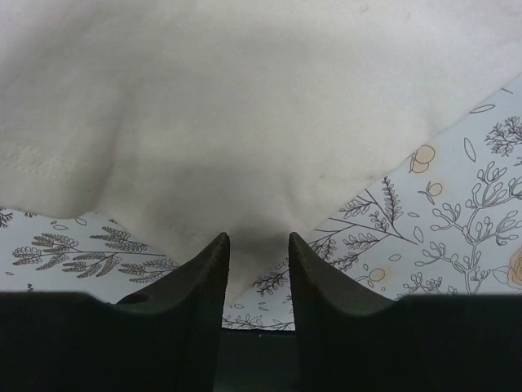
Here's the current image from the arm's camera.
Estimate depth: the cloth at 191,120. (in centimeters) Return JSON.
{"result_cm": 13.0}
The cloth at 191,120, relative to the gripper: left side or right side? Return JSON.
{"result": "left"}
